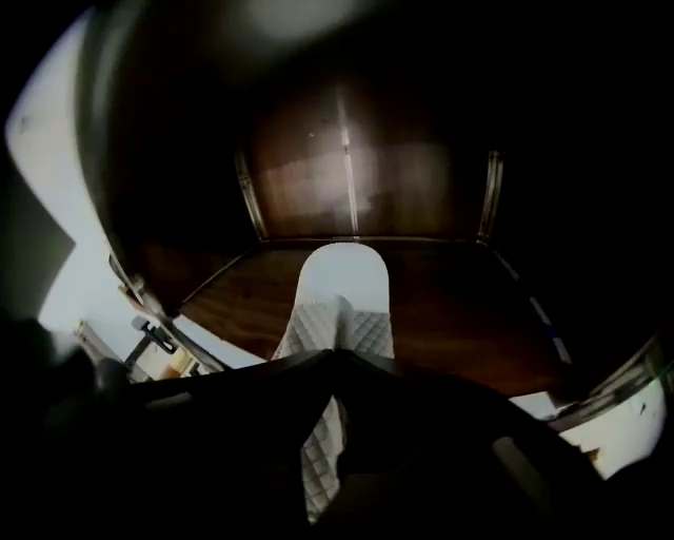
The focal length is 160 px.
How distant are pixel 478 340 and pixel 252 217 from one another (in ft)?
2.282

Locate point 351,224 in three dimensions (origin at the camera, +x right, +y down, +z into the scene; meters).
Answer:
(0.039, -0.131, 0.447)

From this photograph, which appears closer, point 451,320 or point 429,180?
point 451,320

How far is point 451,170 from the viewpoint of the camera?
0.298 meters

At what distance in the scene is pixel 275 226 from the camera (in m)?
0.540

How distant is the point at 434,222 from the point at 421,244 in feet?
0.234

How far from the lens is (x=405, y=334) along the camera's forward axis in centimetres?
18.0

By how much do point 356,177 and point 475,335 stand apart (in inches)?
16.27

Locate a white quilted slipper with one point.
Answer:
(343, 284)

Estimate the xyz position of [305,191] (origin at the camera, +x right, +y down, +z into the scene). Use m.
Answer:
(-0.095, -0.232, 0.441)

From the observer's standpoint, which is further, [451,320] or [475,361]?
[451,320]

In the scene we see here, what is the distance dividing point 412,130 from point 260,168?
465 millimetres

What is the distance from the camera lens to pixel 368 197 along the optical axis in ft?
1.303

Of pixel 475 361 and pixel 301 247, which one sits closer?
pixel 475 361

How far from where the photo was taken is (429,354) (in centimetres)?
15.1

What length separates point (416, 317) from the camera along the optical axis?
0.199 m

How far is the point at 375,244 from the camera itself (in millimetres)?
415

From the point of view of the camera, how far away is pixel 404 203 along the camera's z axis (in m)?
0.374
